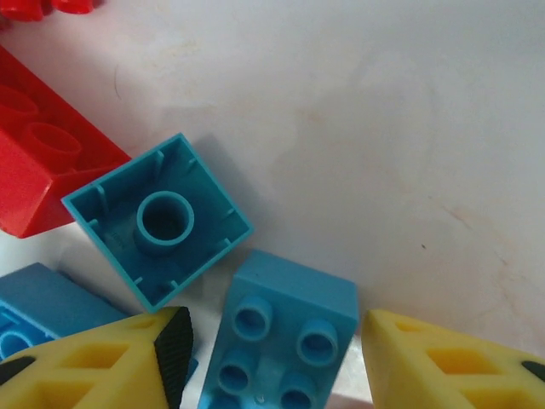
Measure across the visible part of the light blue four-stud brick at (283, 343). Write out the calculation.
Actual span ≈ 3.0 cm
Edge pixels: (220, 327), (342, 359)
Span in the image = sqrt((342 - 220)^2 + (359 - 327)^2) = 126 px
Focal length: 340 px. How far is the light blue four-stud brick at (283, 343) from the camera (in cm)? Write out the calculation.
Depth = focal length * actual span / span in the image = 340 * 3.0 / 126 = 8.1 cm
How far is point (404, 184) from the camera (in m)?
0.09
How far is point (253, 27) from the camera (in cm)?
8.6
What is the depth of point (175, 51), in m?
0.09
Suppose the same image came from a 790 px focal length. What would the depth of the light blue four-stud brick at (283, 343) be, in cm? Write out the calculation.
Depth = focal length * actual span / span in the image = 790 * 3.0 / 126 = 18.8 cm
